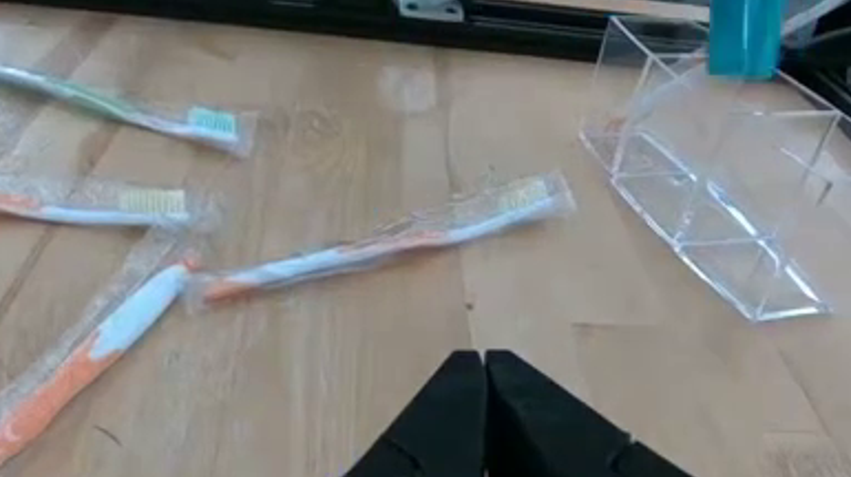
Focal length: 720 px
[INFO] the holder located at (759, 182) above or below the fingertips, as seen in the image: above
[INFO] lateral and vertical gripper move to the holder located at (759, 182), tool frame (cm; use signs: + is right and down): +20.3, +5.6
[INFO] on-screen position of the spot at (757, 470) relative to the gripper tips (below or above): below
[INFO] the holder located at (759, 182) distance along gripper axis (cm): 33.4
